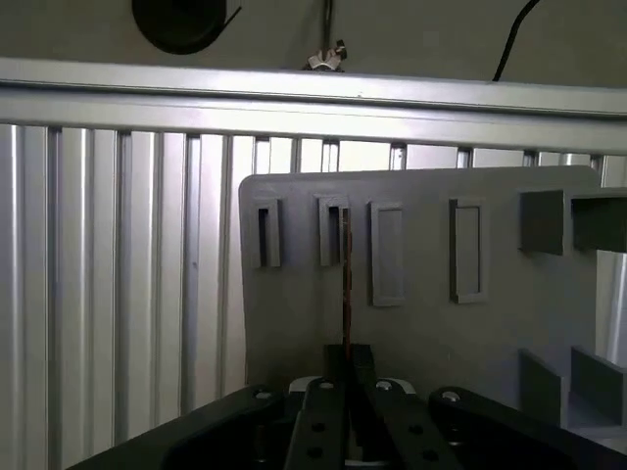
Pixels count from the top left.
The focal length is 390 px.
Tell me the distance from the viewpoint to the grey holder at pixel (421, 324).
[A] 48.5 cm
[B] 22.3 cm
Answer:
[B] 22.3 cm
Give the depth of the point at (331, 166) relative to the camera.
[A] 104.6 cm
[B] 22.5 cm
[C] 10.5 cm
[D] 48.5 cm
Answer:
[B] 22.5 cm
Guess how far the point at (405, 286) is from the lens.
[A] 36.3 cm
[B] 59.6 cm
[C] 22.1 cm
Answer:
[C] 22.1 cm
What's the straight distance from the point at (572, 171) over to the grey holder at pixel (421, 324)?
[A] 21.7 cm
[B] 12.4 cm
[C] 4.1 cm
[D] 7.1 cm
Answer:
[B] 12.4 cm
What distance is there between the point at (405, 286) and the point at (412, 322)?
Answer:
2.2 cm
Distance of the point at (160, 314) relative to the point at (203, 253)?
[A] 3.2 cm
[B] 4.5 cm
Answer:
[B] 4.5 cm
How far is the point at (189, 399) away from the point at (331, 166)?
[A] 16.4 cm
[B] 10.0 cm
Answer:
[A] 16.4 cm
